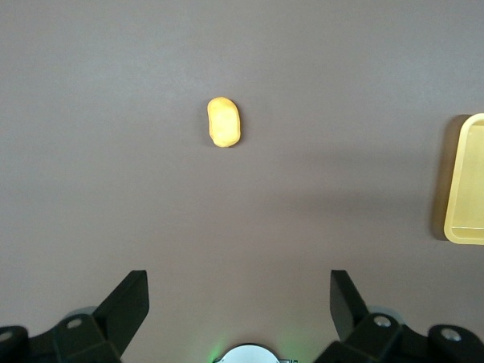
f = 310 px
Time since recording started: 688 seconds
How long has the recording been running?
The recording has been running for 688 seconds.

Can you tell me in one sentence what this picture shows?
Two black gripper fingers reach in from the bottom over a plain grey surface that holds a small yellow lump and part of a yellow tray at the right edge.

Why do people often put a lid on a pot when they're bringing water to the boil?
A lid keeps the heat in, so the water boils sooner.

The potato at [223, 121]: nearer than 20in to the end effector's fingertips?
Yes.

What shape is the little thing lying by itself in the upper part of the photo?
Oblong with rounded ends

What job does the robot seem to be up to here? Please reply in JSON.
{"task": "possibly picking up the small yellow object, perhaps to put it in the yellow tray", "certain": false}

